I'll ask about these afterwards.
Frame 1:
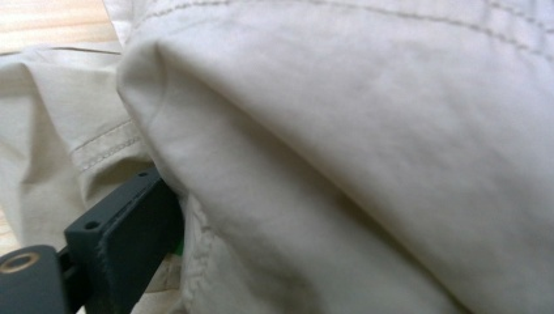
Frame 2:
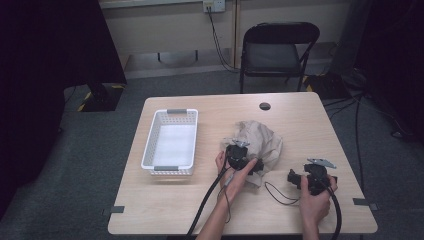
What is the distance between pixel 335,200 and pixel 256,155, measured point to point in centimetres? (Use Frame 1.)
1.9 centimeters
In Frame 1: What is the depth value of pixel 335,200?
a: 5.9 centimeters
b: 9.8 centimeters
a: 5.9 centimeters
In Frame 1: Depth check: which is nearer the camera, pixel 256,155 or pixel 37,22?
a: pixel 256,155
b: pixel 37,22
a: pixel 256,155
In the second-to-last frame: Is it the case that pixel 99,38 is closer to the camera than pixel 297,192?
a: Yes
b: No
b: No
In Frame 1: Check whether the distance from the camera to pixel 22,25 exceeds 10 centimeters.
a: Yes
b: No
a: Yes
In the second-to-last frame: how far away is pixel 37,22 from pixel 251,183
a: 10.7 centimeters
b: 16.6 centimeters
b: 16.6 centimeters
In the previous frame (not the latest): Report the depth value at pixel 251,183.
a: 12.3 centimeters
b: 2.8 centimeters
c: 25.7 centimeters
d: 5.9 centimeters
d: 5.9 centimeters
